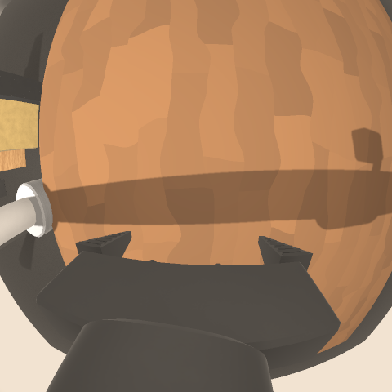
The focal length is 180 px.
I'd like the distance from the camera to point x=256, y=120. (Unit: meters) about 0.166 m
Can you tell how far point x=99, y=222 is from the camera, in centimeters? about 20.5 cm
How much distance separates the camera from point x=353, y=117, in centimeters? about 15.2 cm
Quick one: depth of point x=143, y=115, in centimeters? about 17.0 cm
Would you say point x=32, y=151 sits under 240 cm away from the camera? yes
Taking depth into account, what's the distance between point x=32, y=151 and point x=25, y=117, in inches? about 14.1 in
